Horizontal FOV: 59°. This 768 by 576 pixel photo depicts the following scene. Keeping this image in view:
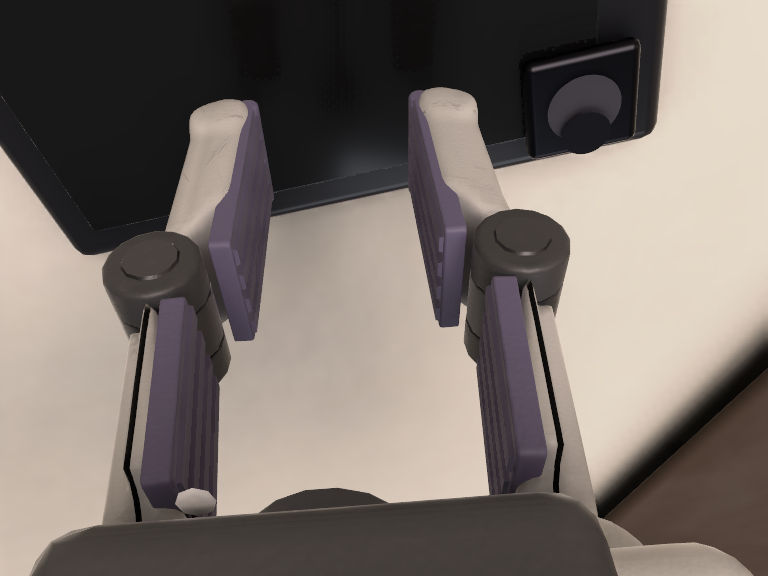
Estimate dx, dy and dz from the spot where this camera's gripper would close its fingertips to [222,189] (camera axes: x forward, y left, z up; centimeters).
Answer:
(-2.1, 1.8, -0.4)

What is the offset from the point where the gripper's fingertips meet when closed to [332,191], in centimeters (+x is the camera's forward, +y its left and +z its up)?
(5.3, 0.5, 0.7)

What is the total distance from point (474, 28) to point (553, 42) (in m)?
0.020

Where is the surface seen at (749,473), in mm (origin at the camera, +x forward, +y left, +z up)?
(301, -163, -83)

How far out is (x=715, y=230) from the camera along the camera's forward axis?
0.729 feet

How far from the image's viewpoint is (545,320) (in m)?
0.101

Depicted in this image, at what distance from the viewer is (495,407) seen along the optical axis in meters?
0.092

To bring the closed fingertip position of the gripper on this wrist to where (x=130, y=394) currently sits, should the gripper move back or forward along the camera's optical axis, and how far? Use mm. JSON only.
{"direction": "back", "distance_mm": 41}

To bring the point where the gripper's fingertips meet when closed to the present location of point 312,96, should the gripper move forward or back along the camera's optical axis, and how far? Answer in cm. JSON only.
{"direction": "forward", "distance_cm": 2.9}

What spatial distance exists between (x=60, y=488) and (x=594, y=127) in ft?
0.907

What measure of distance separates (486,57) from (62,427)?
222 mm

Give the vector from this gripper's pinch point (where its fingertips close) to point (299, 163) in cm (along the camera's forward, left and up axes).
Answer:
(4.3, 1.3, 1.3)

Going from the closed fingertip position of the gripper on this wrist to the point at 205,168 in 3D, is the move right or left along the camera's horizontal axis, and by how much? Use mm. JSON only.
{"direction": "left", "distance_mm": 22}

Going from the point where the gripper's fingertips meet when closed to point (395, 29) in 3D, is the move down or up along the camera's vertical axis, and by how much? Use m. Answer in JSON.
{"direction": "up", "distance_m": 0.039}

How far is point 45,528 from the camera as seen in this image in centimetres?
33.3

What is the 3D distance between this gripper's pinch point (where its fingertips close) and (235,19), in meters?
0.048

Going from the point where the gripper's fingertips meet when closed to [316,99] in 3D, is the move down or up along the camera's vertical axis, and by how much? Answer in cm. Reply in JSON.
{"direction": "up", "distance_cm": 2.6}

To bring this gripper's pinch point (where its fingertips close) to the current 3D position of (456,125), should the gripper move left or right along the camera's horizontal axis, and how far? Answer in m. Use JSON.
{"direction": "right", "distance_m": 0.022}

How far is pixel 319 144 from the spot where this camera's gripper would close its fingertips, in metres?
0.043

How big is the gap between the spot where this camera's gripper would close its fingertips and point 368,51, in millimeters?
42
